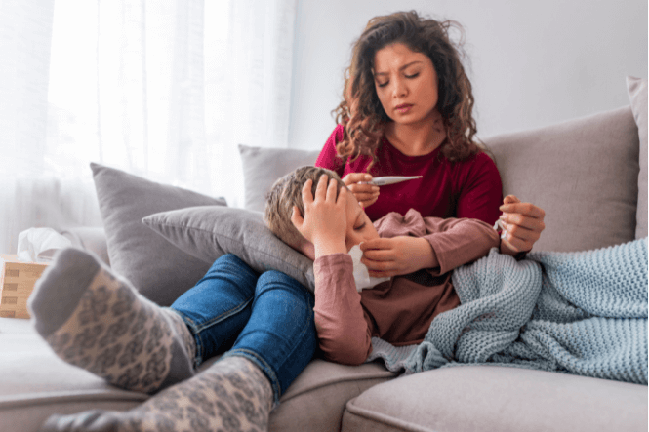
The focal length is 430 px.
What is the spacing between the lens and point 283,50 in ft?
8.01

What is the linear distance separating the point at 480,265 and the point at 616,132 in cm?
58

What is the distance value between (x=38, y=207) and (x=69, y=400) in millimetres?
1272

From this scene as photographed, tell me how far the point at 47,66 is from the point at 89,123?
22 centimetres

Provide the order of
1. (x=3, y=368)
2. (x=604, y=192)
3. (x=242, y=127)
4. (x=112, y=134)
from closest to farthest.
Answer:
(x=3, y=368) → (x=604, y=192) → (x=112, y=134) → (x=242, y=127)

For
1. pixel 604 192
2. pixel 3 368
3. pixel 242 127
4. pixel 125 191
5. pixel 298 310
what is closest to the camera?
pixel 3 368

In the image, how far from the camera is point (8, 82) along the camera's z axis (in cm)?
142

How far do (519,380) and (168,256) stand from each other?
3.17 feet

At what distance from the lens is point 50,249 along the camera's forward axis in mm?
1337

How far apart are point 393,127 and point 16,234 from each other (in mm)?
1334

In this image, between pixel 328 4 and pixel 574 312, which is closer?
pixel 574 312

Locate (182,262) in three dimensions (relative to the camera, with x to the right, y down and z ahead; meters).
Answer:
(-0.41, 0.14, 1.26)

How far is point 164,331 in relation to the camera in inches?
20.4

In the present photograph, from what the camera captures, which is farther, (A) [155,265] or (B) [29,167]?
(B) [29,167]

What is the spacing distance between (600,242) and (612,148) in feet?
0.82

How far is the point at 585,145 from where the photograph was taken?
1166 millimetres

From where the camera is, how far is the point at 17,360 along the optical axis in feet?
1.81

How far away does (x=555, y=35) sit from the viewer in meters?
1.55

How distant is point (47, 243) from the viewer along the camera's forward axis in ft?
4.47

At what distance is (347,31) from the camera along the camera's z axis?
7.36ft

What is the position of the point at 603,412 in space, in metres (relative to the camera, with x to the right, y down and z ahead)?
(0.35, 0.25, 0.55)

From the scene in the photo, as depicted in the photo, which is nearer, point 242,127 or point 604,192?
point 604,192

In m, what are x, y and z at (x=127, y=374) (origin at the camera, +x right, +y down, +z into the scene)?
(-0.22, 0.18, 0.49)
